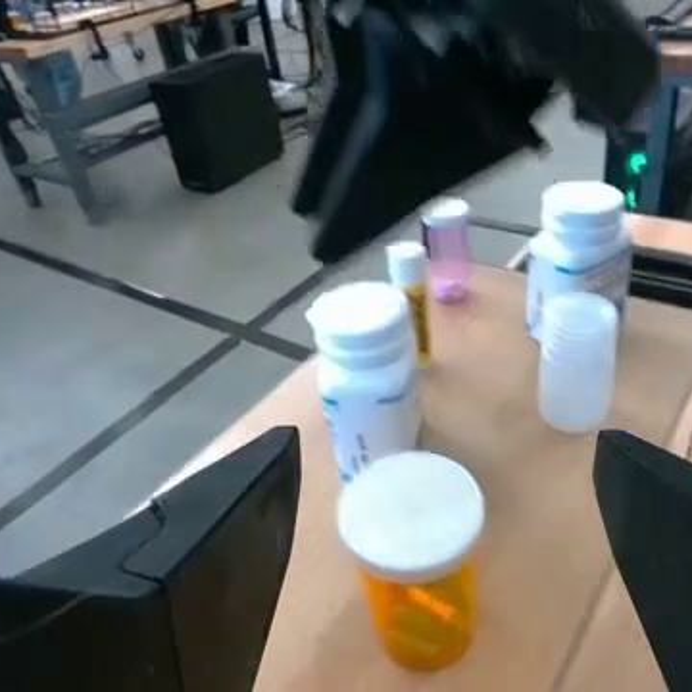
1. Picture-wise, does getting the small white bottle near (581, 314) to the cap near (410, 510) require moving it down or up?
Down
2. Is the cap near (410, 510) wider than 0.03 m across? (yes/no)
Yes
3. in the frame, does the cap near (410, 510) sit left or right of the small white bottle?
Left
